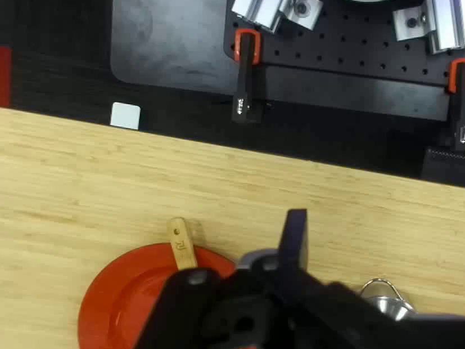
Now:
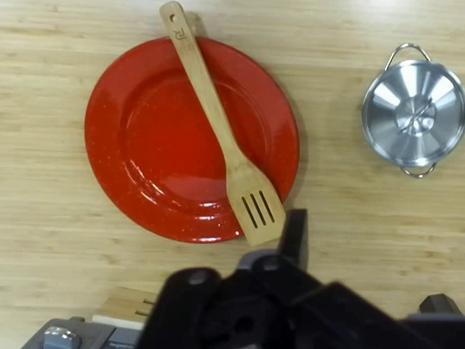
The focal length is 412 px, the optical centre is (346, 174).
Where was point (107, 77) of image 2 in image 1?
[109, 269]
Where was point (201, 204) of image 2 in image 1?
out of view
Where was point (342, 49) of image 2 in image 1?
[323, 262]
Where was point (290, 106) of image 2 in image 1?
hidden
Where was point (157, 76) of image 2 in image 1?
[154, 271]
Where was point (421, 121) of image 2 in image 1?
hidden
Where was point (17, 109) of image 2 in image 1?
[23, 280]
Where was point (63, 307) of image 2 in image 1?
out of view
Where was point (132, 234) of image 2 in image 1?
out of view
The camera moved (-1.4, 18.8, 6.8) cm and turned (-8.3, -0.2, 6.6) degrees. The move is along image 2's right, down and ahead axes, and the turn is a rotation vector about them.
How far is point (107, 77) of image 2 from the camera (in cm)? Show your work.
In image 1: (109, 269)
Lens distortion: small
Corrected for the turn = (109, 269) rotated by (8.3, 0.2, -6.6) degrees = (126, 233)
Parallax in y = 233 - 77 = 156 px
Pixels from centre = 233 - 174 = 59 px
Depth = (focal length * move down - pixels from centre * move ahead) / parallax = (412 * 18.8 - 59 * 6.8) / 156 = (7745.6 - 401.2) / 156 = 7344.4 / 156 = 47.1 cm
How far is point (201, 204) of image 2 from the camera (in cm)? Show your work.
In image 1: out of view, so can't triangulate
Estimated depth: about 54.5 cm
